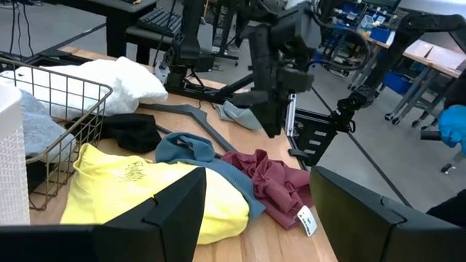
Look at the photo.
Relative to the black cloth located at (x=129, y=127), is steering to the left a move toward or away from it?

Toward

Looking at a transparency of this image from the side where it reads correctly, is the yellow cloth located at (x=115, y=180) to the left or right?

Left

